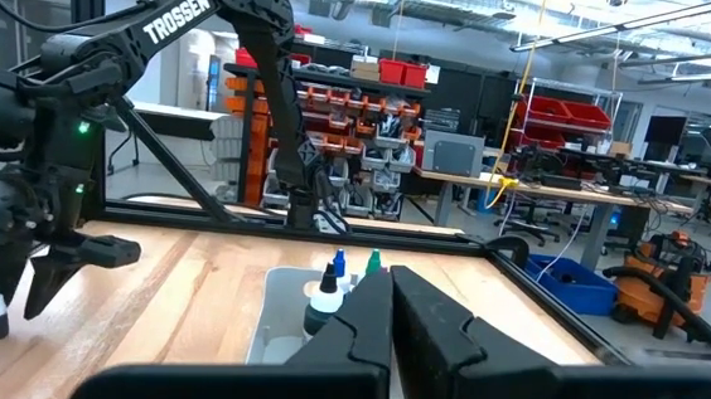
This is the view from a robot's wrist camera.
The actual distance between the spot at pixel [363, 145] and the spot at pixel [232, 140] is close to 3.0 ft.
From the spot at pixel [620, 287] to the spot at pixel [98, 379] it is 10.0 ft.
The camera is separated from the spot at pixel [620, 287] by 8.3 ft.
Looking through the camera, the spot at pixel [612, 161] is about 11.0 ft away.
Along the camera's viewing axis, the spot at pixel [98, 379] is 0.1 ft out.
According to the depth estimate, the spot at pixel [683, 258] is 7.6 ft from the camera.
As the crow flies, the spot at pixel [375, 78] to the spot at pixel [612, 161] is 7.5 ft.
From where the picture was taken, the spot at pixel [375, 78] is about 7.5 ft away.
